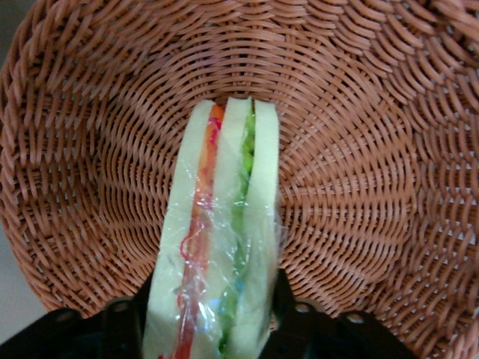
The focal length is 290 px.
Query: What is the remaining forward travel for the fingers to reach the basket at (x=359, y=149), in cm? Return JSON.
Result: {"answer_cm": 3.0}
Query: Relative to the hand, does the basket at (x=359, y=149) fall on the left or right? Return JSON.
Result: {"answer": "right"}
